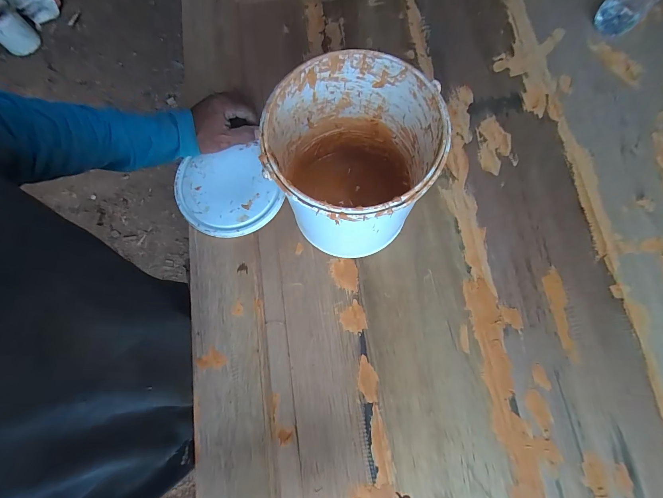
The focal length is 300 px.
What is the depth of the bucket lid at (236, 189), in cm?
47.0
